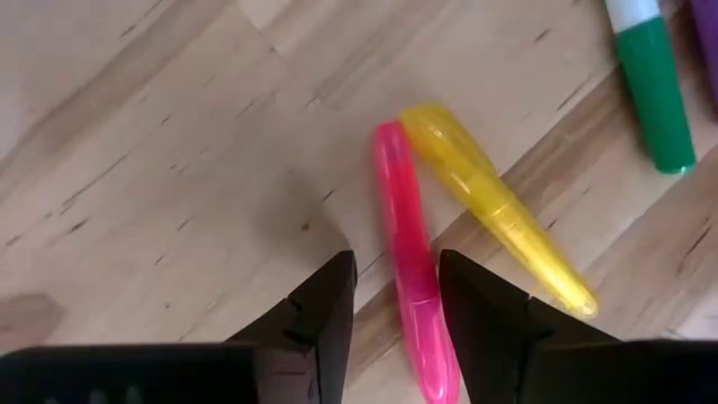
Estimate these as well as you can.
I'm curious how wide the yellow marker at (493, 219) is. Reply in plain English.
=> Width-wise, the yellow marker at (493, 219) comes in at 1.3 cm.
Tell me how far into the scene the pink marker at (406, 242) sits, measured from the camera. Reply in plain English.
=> The estimated depth of the pink marker at (406, 242) from the camera is 10.5 cm.
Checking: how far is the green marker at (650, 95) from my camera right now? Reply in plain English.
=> Looking through the camera, the green marker at (650, 95) is about 10.9 cm away.
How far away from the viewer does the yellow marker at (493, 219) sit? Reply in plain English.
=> The distance between the lens and the yellow marker at (493, 219) is 10.8 cm.
